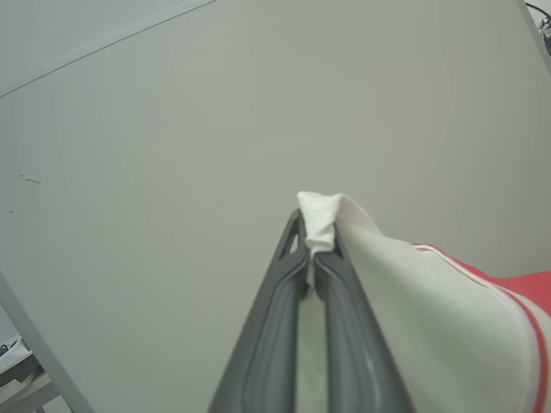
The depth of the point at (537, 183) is 55.0cm.
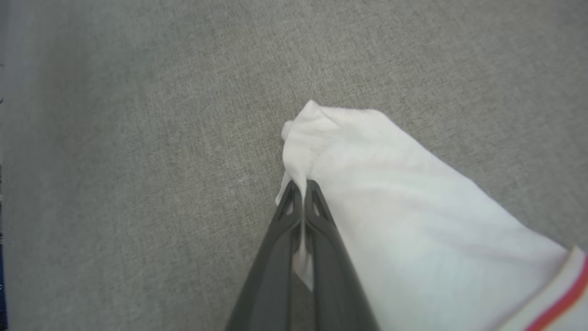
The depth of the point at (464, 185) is 9.3cm.
